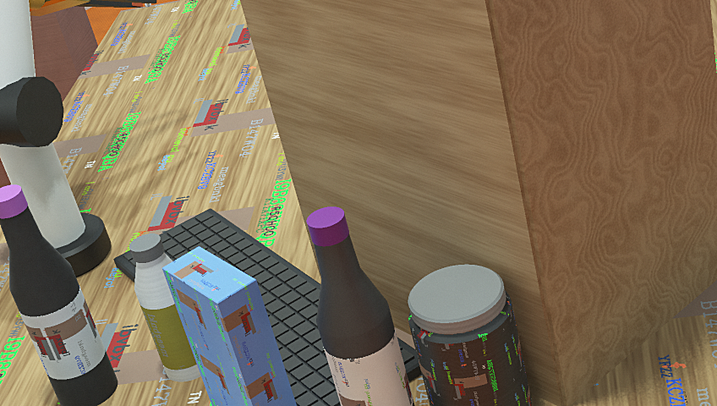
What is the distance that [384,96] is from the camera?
41.84 inches

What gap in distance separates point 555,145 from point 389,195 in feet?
0.631

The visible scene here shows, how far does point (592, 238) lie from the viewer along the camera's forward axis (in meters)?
1.054

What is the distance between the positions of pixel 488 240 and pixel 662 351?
203mm

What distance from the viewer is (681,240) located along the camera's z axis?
114.2 cm

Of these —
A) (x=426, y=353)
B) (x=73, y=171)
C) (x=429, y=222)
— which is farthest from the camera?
(x=73, y=171)

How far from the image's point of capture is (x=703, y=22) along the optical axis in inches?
42.48

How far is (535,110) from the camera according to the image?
967mm

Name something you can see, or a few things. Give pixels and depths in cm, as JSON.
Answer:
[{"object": "jar", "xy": [467, 339], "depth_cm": 101.6}]

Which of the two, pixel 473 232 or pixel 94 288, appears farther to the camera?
pixel 94 288

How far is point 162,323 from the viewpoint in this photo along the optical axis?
3.981 ft

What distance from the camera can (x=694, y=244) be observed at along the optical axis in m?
1.157

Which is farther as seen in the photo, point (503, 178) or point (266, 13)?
point (266, 13)

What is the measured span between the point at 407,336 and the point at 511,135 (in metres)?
0.328

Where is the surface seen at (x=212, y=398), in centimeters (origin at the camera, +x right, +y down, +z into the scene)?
(-13.0, 17.4, 114.5)

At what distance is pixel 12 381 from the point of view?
1.315 metres

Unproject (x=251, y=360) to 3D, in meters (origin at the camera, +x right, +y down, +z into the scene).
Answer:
(-0.087, 0.129, 1.053)

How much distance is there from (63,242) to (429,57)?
63.3 cm
